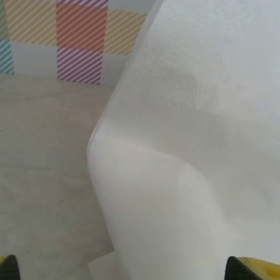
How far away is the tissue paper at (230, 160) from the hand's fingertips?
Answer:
It measures 8.0 cm.
